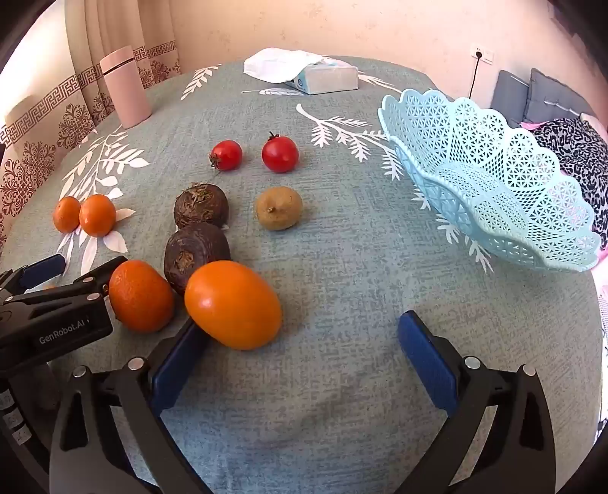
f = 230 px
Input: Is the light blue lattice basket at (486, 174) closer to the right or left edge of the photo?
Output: right
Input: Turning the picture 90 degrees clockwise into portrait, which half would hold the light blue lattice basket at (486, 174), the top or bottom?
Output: bottom
